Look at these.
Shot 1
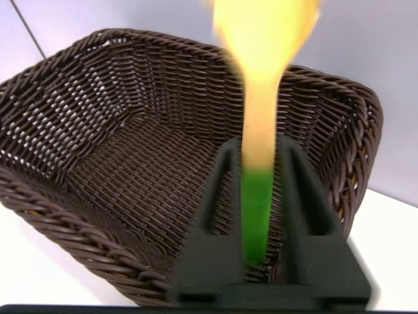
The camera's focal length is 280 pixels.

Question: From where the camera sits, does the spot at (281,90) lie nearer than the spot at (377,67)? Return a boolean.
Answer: false

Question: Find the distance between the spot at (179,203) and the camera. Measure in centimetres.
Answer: 27.2 centimeters

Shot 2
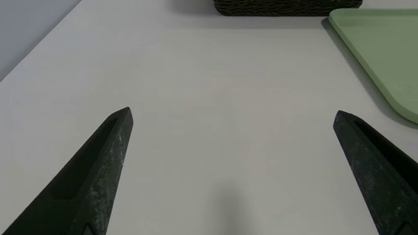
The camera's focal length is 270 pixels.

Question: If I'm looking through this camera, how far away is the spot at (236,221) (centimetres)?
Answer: 18.5 centimeters

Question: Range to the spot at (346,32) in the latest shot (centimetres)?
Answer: 39.6 centimeters

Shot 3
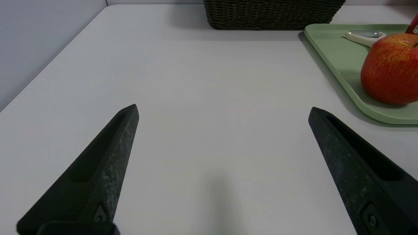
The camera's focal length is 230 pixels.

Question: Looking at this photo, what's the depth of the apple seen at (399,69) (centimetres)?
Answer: 24.2 centimeters

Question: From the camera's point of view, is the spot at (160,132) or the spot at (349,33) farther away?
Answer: the spot at (349,33)

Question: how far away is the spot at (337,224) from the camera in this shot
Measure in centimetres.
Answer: 17.5 centimeters

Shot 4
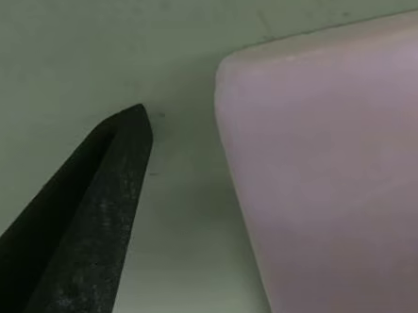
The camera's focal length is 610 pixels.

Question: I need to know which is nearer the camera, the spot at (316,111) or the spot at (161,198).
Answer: the spot at (316,111)

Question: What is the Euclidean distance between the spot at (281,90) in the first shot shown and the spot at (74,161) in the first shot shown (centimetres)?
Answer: 22.7 centimeters

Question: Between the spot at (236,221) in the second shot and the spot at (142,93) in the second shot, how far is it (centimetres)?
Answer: 17.4 centimeters

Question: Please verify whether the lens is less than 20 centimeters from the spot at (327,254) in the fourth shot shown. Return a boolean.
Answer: true

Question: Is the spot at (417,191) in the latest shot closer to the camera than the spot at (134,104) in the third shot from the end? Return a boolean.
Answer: true

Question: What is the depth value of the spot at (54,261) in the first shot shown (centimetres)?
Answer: 25.6 centimeters

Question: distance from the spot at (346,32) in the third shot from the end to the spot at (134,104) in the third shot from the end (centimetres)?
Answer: 32.0 centimeters

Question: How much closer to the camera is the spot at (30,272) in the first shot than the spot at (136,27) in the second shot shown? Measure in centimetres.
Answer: 17.1 centimeters

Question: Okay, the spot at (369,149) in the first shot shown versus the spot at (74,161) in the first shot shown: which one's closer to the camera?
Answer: the spot at (369,149) in the first shot shown

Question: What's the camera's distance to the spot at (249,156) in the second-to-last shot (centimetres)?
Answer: 22.3 centimeters

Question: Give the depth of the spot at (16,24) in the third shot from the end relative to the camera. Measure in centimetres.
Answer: 35.4 centimeters

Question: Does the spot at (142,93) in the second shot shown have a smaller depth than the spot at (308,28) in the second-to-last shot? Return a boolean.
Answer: true

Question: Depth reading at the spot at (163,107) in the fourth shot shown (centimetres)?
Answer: 13.0 centimeters

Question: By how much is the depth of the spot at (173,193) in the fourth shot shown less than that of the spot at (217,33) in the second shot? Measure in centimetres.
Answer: 26.7 centimeters

